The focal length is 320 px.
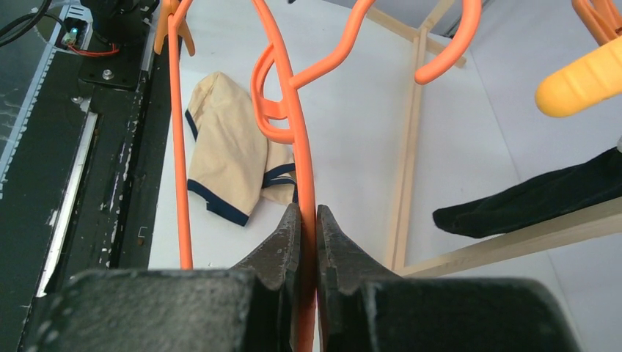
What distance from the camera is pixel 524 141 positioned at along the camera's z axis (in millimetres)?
693

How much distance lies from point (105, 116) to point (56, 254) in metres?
0.185

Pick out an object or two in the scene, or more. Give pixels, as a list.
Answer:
- orange bar (297,147)

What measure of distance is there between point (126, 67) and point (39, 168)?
18.2 centimetres

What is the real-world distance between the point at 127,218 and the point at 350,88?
441mm

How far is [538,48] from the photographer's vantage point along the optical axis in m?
0.680

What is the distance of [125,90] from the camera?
450 mm

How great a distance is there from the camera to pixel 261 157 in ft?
1.513

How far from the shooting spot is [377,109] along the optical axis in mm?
616

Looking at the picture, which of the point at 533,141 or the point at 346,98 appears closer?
the point at 346,98

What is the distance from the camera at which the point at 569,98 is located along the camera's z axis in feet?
0.353

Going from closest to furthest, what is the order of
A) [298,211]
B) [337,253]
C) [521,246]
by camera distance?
[337,253]
[298,211]
[521,246]

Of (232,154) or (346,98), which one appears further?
(346,98)

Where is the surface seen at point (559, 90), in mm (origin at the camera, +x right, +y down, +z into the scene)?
(86, -30, 109)

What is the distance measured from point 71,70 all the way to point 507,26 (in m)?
0.892

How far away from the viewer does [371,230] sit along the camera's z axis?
492 mm

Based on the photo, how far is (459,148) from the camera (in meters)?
0.654

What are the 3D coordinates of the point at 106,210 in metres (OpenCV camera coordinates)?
(-0.247, 0.041, 0.375)
